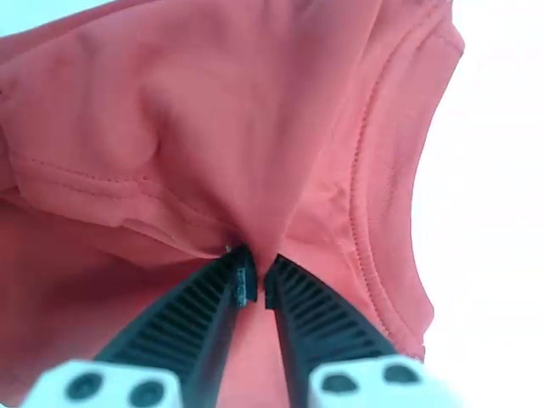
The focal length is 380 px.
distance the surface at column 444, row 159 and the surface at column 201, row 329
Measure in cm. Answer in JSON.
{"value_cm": 11.3}

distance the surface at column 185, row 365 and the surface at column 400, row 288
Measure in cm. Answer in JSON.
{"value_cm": 10.8}

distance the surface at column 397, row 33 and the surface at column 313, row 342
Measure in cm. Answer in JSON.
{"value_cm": 10.3}

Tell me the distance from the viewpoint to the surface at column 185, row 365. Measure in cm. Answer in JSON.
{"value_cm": 8.1}

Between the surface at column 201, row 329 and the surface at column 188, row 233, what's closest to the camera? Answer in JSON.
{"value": "surface at column 201, row 329"}

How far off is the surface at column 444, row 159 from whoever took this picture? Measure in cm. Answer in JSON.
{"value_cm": 15.2}

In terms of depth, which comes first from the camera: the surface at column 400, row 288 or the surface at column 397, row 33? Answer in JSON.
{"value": "surface at column 397, row 33"}

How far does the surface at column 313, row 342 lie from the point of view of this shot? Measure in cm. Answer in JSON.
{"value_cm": 8.8}

